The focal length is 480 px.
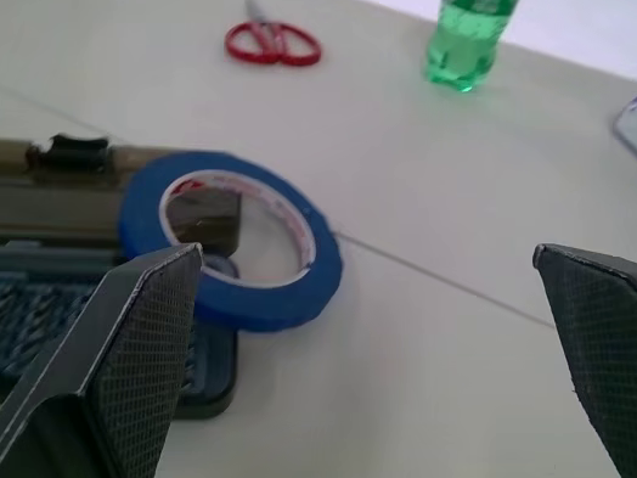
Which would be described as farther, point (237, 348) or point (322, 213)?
point (322, 213)

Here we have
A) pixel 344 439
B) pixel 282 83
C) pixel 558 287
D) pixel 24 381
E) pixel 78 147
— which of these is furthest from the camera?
pixel 282 83

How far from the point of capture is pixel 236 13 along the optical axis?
20.21 inches

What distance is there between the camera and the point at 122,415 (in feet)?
0.207

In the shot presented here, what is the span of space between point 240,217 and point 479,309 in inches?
5.47

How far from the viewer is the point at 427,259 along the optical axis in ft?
0.920

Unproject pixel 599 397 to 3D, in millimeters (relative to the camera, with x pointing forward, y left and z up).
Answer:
(82, -47, -27)

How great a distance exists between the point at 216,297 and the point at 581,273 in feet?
0.477

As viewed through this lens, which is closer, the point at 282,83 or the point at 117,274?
the point at 117,274

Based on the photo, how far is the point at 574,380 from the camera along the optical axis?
0.091 meters

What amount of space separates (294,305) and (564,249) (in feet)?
0.449

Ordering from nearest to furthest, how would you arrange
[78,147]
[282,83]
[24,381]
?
1. [24,381]
2. [78,147]
3. [282,83]

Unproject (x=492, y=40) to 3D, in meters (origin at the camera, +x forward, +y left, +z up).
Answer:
(0.439, -0.158, 0.180)

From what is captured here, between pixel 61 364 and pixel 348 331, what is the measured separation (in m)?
0.180

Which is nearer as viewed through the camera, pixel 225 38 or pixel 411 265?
pixel 411 265

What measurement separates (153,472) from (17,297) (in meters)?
0.159

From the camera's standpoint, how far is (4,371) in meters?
0.172

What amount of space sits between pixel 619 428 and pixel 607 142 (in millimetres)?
428

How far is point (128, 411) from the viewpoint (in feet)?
0.213

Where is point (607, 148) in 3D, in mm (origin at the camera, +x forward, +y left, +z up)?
(424, -250, 78)

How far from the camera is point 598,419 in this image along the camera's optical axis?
0.082 m

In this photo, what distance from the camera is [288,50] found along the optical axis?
18.28 inches

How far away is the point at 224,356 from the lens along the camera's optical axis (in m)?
0.201
